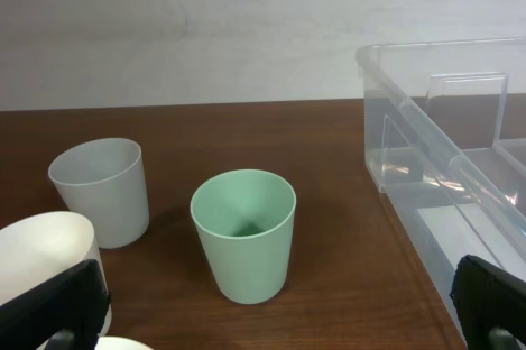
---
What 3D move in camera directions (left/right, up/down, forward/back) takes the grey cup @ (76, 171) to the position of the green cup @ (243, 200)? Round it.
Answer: 6 inches right, 1 inch down and 1 inch back
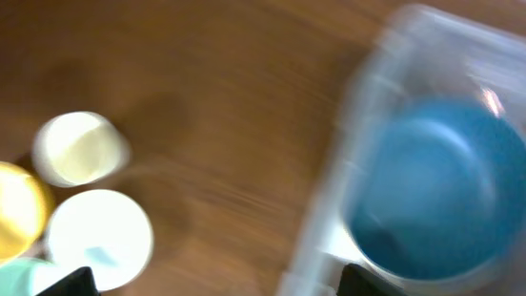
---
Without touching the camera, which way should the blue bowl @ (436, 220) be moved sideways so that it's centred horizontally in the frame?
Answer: left
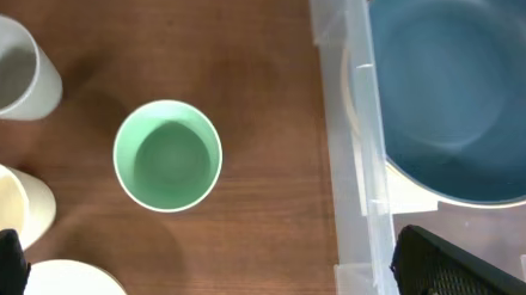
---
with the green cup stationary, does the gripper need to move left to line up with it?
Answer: yes
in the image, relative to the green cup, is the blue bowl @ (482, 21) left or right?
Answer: right
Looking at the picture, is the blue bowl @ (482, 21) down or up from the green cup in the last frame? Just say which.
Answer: up
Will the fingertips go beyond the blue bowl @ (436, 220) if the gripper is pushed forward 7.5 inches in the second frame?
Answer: no
